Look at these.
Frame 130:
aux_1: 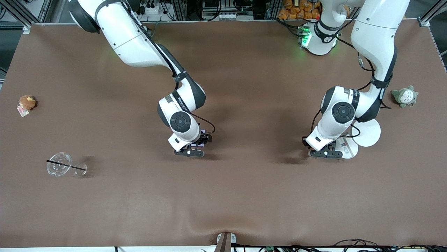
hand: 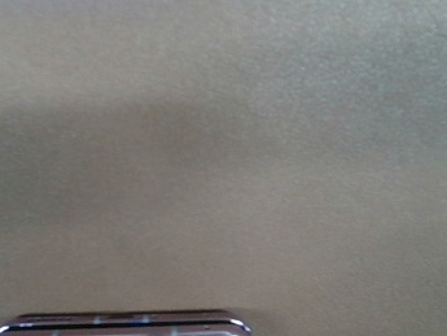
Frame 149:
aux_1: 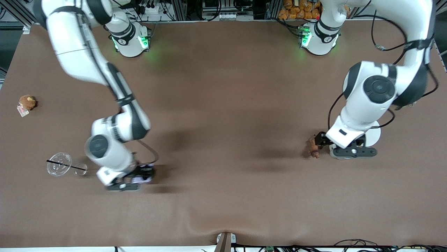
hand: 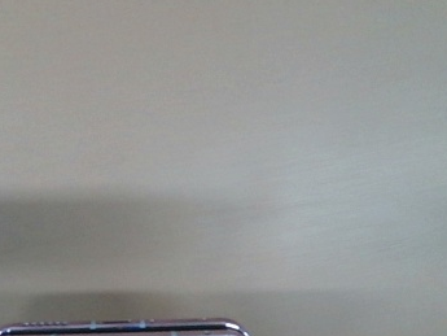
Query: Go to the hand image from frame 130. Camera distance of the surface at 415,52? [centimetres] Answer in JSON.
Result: {"result_cm": 13.8}
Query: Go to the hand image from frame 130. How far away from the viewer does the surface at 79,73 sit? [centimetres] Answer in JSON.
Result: {"result_cm": 12.8}
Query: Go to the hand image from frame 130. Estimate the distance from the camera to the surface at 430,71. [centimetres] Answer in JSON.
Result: {"result_cm": 14.0}
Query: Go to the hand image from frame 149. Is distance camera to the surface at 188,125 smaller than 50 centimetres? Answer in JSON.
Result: {"result": true}
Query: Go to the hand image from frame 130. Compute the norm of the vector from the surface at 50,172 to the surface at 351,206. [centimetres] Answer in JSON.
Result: {"result_cm": 8.2}
